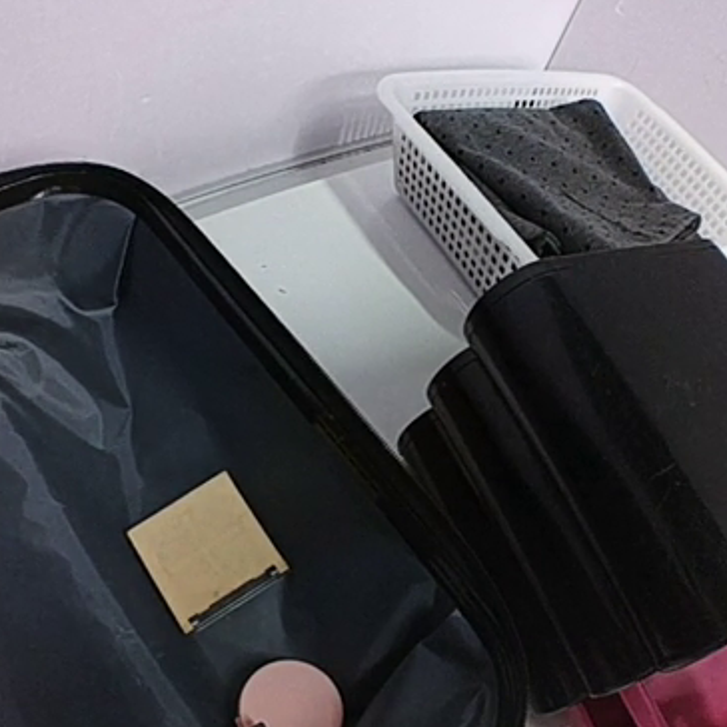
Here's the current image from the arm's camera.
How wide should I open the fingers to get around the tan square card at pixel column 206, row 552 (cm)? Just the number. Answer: 6.7
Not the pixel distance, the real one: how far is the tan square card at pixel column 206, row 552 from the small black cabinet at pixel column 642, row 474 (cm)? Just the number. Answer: 22.7
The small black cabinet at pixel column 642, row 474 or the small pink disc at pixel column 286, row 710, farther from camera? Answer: small pink disc
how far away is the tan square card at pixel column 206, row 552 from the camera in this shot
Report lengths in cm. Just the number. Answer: 36.2
